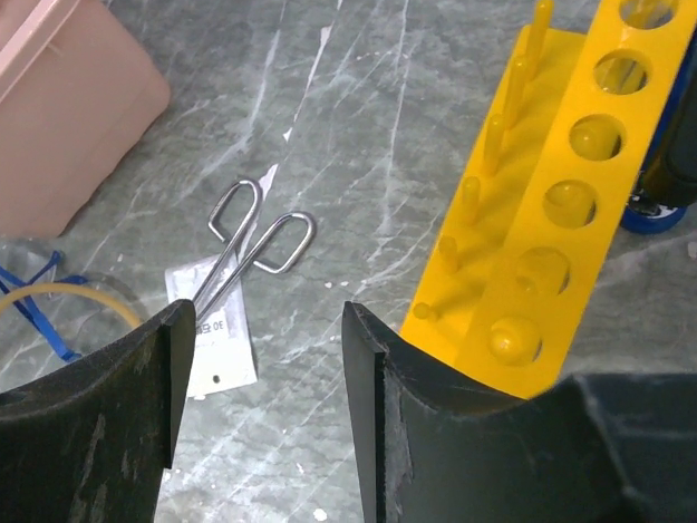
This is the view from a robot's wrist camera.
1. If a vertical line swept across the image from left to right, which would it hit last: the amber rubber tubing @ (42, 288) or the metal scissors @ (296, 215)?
the metal scissors
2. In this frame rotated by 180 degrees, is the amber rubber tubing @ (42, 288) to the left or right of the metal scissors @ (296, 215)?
right
